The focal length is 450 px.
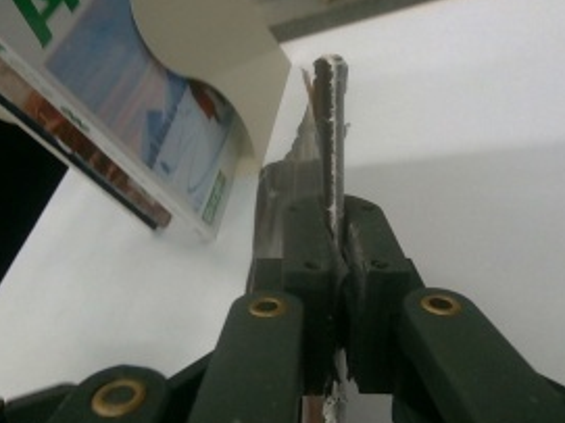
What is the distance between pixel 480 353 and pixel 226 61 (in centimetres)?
33.7

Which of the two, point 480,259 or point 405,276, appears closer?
point 405,276

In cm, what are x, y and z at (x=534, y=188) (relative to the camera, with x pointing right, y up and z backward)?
(14.5, 1.3, -25.7)

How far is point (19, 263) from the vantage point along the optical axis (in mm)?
524

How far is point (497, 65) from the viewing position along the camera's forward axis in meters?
0.317

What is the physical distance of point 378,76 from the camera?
0.375 metres

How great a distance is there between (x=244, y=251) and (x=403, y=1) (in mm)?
1454

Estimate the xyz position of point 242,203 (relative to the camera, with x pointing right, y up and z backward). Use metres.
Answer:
(-0.033, 0.007, -0.380)

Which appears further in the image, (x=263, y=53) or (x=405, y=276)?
(x=263, y=53)

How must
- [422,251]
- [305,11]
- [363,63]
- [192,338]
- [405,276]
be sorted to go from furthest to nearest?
[305,11]
[363,63]
[192,338]
[422,251]
[405,276]

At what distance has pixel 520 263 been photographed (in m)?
0.240

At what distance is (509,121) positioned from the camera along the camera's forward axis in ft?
0.946

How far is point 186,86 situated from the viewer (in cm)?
33.4

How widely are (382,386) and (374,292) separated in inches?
0.71

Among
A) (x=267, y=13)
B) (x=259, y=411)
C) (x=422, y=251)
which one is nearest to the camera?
(x=259, y=411)

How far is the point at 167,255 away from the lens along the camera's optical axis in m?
0.396

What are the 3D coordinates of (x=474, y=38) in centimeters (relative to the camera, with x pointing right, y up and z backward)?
(14.7, 13.3, -34.2)

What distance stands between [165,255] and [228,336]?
1.134 feet

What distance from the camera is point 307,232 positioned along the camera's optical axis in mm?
93

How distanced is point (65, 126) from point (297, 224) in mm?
286

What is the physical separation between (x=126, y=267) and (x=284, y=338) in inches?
15.04

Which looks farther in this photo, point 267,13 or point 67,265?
point 267,13

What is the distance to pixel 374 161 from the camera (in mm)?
330
